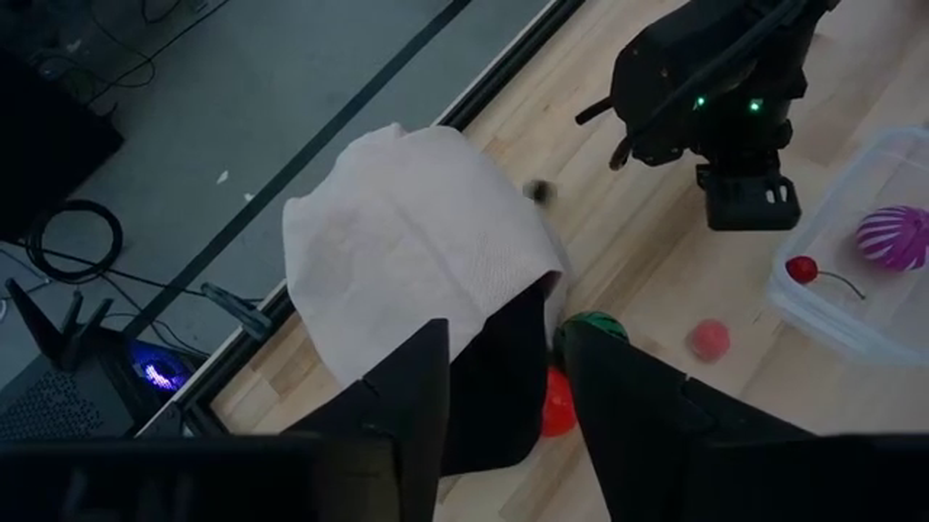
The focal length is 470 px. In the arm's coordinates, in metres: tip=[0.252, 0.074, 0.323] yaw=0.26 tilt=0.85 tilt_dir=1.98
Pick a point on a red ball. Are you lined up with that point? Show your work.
Red ball: pixel (559, 418)
Going straight down, the gripper lands at: (548, 467)
Gap right in the image ≈ 0.013 m
Gap up in the image ≈ 0.032 m
Image right, in the arm's axes = (cos(yaw), sin(yaw)) = (cos(0.26), sin(0.26)) = (0.966, 0.257)
Image up, in the arm's axes = (-sin(yaw), cos(yaw)) = (-0.257, 0.966)
Move = gap right × image right + gap up × image up = 0.013 × (0.966, 0.257) + 0.032 × (-0.257, 0.966) = (0.004, 0.034) m
Goal = tip + move = (0.252, 0.074) + (0.004, 0.034) = (0.256, 0.108) m
Length of the move = √(0.004² + 0.034²) = 0.034 m
Lined up (within 0.02 m)? 0.034 ≥ 0.02, so no
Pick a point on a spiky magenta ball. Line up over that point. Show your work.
Spiky magenta ball: pixel (891, 237)
Going straight down, the gripper lands at: (548, 467)
Gap right in the image ≈ 0.292 m
Gap up in the image ≈ 0.163 m
Image right, in the arm's axes = (cos(yaw), sin(yaw)) = (cos(0.26), sin(0.26)) = (0.966, 0.257)
Image up, in the arm's axes = (-sin(yaw), cos(yaw)) = (-0.257, 0.966)
Move = gap right × image right + gap up × image up = 0.292 × (0.966, 0.257) + 0.163 × (-0.257, 0.966) = (0.240, 0.233) m
Goal = tip + move = (0.252, 0.074) + (0.240, 0.233) = (0.492, 0.307) m
Length of the move = √(0.240² + 0.233²) = 0.334 m
Lined up before the move (within 0.02 m)? 0.334 ≥ 0.02, so no
